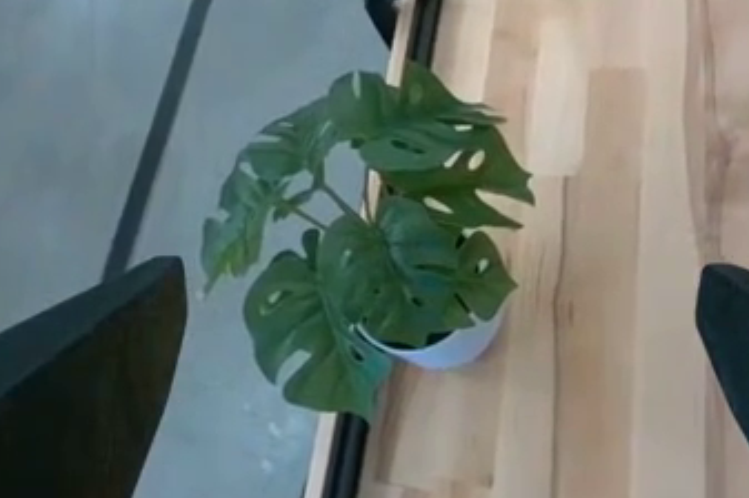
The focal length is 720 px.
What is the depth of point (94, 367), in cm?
7.9
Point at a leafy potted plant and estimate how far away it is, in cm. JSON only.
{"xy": [390, 287], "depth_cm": 35.7}
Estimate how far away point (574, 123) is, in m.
0.578
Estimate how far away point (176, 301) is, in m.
0.105
